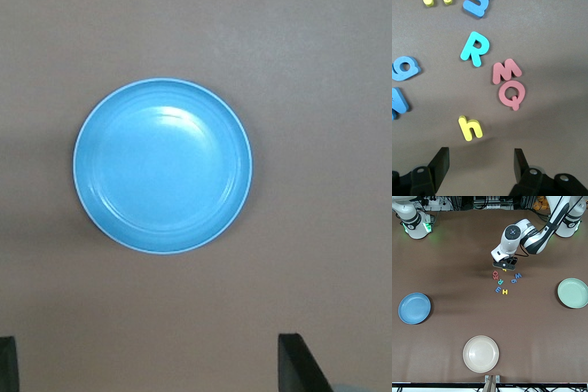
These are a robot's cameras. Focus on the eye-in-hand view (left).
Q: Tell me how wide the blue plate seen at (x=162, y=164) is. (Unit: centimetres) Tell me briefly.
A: The blue plate seen at (x=162, y=164) is approximately 20.0 cm in width.
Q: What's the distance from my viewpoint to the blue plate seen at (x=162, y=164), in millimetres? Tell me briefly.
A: The blue plate seen at (x=162, y=164) has a depth from the camera of 508 mm.
